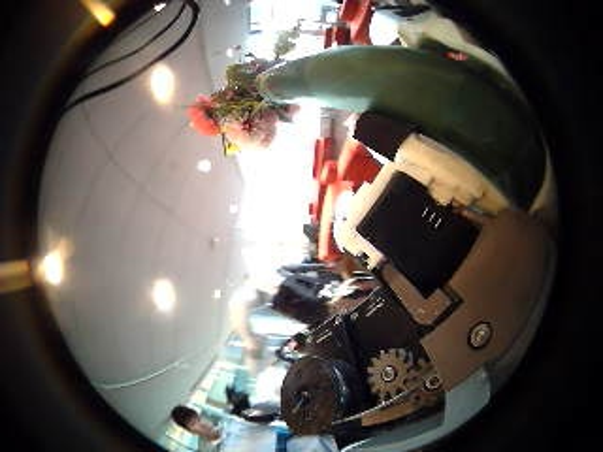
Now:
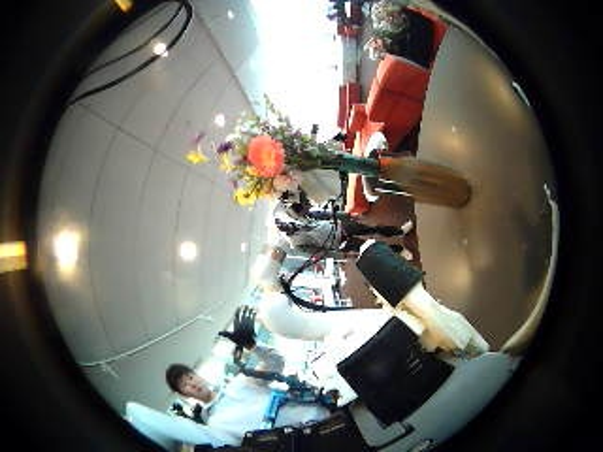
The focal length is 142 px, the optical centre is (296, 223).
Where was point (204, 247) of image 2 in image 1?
[180, 293]
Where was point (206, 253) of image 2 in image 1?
[182, 298]
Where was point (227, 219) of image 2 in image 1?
[203, 265]
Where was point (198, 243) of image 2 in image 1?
[175, 289]
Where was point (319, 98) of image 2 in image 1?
[296, 150]
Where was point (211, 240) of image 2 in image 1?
[187, 286]
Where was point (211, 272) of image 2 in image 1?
[187, 319]
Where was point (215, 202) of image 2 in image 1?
[193, 247]
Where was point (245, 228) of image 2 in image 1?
[220, 274]
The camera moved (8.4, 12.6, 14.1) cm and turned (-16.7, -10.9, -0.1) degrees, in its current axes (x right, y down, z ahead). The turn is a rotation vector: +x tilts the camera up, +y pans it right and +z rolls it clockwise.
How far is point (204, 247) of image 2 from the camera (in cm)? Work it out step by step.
Same point in image 1: (180, 293)
Lens distortion: too large to triangulate
Estimated depth ~ 208.2 cm
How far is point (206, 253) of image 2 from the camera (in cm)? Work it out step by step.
Same point in image 1: (182, 298)
Lens distortion: too large to triangulate
Estimated depth ~ 212.5 cm
